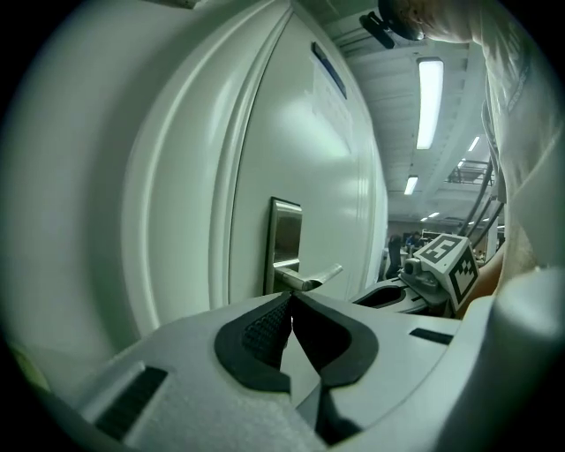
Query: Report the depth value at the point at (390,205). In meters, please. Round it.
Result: Depth: 2.99 meters.
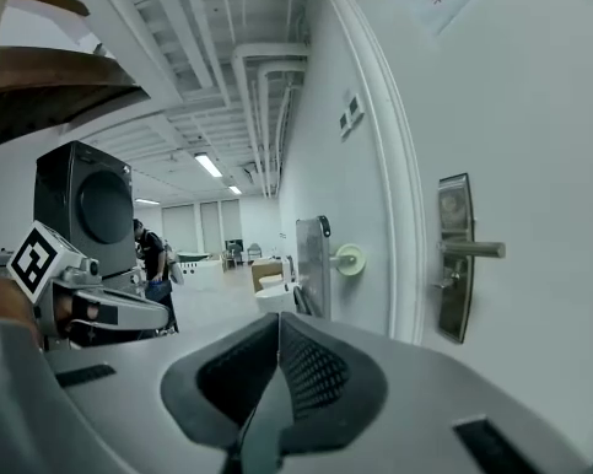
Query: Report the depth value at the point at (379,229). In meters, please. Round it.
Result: Depth: 0.60 meters.
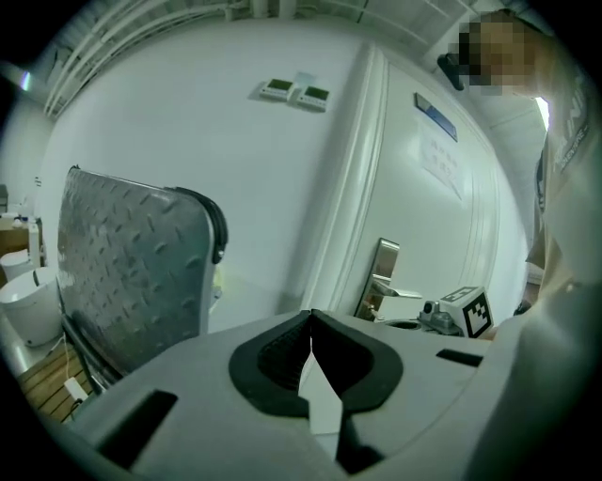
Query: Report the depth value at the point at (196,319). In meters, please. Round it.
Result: Depth: 0.13 meters.
